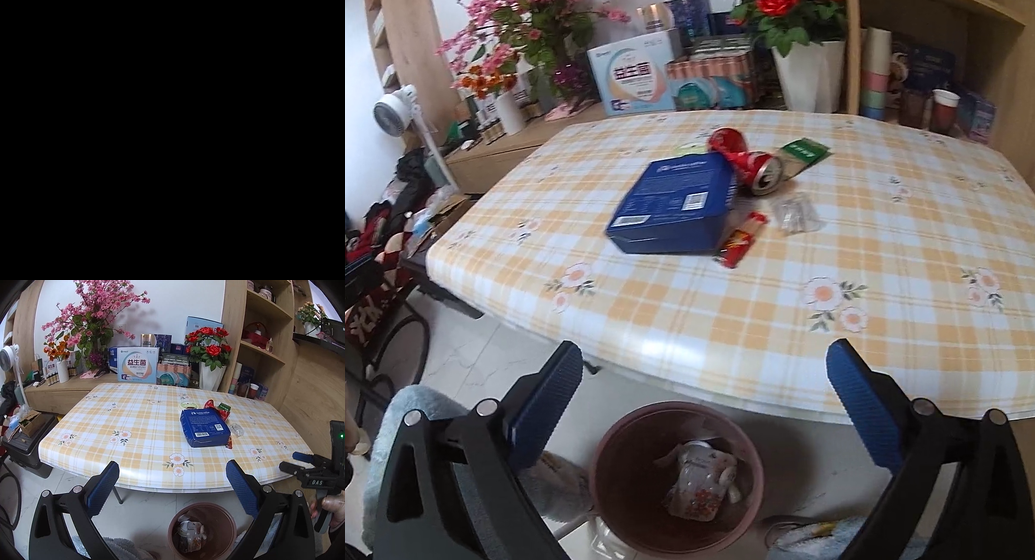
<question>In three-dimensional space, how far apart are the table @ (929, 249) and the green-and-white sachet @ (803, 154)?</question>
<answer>0.235 metres.</answer>
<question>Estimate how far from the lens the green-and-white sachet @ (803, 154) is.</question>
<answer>0.413 metres.</answer>
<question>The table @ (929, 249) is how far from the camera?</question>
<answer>0.270 metres.</answer>
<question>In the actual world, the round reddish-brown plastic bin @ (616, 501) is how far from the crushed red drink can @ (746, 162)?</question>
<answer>0.545 metres.</answer>
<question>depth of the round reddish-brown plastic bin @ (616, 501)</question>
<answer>0.399 metres.</answer>
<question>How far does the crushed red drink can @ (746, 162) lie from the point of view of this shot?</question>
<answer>0.334 metres.</answer>
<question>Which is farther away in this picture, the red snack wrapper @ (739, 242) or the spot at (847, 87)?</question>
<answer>The spot at (847, 87).</answer>
